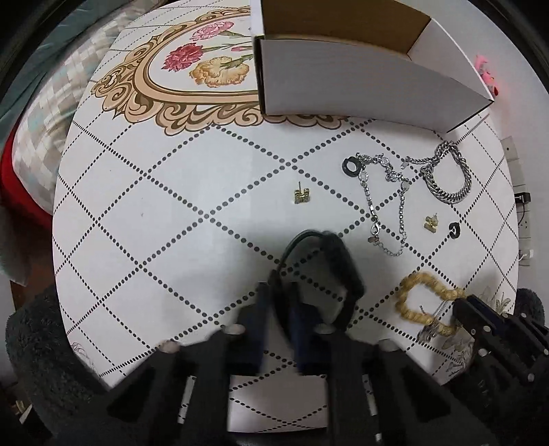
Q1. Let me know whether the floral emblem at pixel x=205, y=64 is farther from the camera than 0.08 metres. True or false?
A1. True.

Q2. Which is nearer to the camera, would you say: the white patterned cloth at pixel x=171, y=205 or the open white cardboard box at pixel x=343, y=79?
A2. Between the white patterned cloth at pixel x=171, y=205 and the open white cardboard box at pixel x=343, y=79, the one closer to the camera is the open white cardboard box.

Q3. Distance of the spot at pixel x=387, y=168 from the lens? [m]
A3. Measured from the camera, the spot at pixel x=387, y=168 is 0.133 metres away.

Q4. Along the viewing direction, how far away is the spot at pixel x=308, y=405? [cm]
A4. In this image, the depth of the spot at pixel x=308, y=405 is roughly 12.5 centimetres.

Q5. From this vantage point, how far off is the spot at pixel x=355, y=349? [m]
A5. The spot at pixel x=355, y=349 sits 0.066 metres from the camera.

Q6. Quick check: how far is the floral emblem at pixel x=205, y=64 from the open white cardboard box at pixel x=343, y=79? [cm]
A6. Straight-line distance, the floral emblem at pixel x=205, y=64 to the open white cardboard box at pixel x=343, y=79: 12.8 centimetres.

